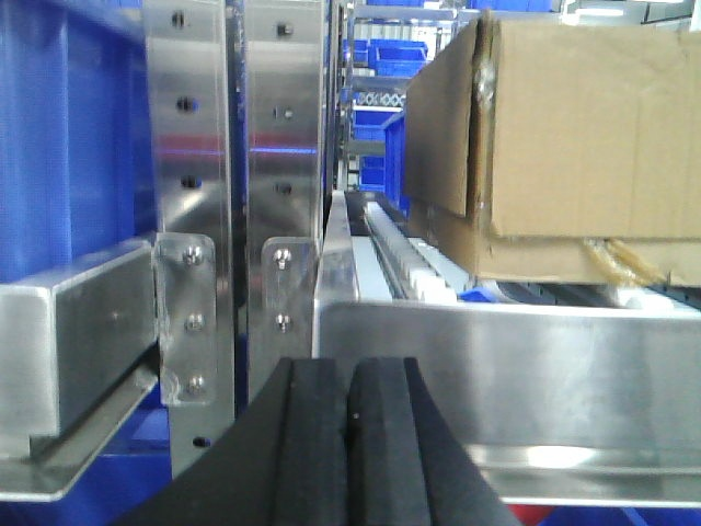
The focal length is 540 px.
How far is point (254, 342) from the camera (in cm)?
38.5
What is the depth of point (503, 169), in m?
0.377
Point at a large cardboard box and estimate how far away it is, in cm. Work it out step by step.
Location: (553, 136)
Edge pixels: (551, 280), (557, 26)
Span in pixels = √((557 - 551)² + (280 - 26)²) = 254 px
Real span ≈ 17.4 cm
Depth = focal length × real span / span in pixels = 540 × 17.4 / 254 = 37.0 cm
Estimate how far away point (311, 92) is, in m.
0.346
